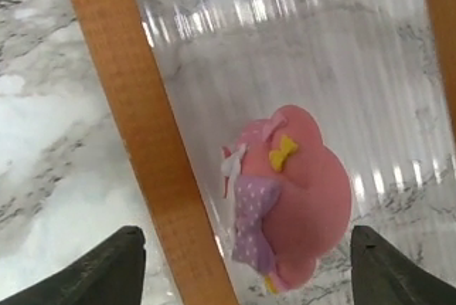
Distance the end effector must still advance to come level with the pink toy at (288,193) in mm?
19 mm
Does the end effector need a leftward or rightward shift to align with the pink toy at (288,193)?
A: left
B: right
B
